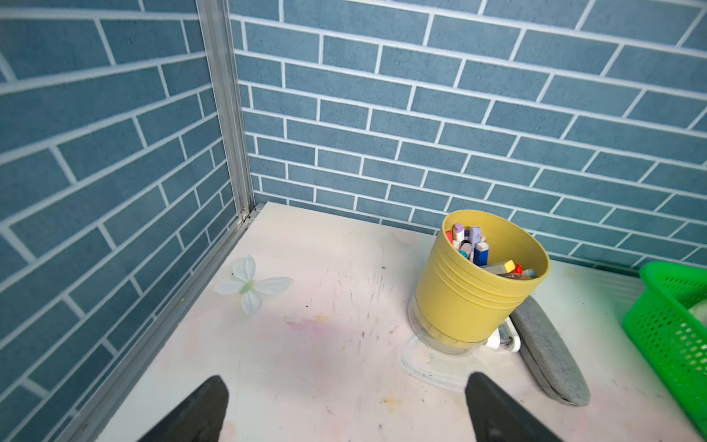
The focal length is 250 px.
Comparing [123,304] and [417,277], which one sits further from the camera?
[417,277]

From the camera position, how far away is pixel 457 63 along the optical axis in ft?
1.166

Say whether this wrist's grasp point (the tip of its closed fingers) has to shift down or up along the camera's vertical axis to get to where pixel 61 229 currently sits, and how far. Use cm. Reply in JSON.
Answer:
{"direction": "up", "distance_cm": 5.8}

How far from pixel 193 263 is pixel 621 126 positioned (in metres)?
0.725

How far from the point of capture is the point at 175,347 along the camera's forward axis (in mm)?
313

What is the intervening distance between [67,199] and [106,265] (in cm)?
8.7

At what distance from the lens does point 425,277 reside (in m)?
0.318

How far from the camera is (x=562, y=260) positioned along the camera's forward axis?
0.534 metres

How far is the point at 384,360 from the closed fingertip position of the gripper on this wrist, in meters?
0.259

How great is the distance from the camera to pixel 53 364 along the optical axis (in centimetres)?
26.6

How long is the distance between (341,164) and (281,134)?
0.125 metres

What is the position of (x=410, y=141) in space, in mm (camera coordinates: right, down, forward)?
(113, -156, 437)

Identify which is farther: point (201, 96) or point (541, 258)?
point (201, 96)

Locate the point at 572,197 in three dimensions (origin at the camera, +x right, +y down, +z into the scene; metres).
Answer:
(0.415, -0.067, 0.452)

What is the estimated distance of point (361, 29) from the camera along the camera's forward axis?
0.351 m

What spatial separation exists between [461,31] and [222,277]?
482 mm

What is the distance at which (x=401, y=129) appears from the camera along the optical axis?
1.391 feet

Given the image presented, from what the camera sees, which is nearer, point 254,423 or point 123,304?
point 254,423

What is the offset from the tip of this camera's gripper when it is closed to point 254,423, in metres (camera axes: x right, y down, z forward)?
(-0.097, 0.135, 0.168)

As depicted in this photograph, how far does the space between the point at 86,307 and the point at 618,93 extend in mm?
740

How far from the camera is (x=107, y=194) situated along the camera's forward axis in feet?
0.939

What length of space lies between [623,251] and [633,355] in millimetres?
227

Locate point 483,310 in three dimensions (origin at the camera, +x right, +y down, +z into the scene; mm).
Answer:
(149, 75, 268)

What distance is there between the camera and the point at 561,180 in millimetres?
436

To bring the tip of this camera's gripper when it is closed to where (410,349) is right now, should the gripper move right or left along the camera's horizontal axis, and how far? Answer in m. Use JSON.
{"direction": "right", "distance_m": 0.089}
